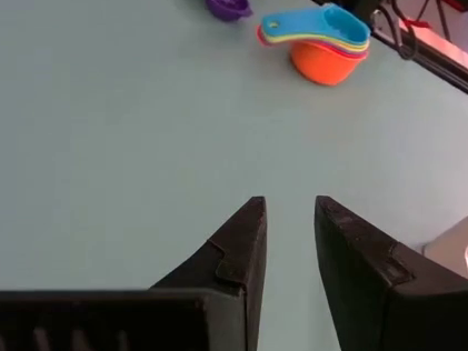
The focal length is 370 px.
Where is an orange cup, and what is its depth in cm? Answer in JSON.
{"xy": [324, 66], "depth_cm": 41.4}
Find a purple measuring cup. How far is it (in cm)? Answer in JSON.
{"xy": [227, 1], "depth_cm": 43.5}
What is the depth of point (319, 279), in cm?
29.6
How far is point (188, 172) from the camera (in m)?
0.298
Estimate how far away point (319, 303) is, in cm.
28.5
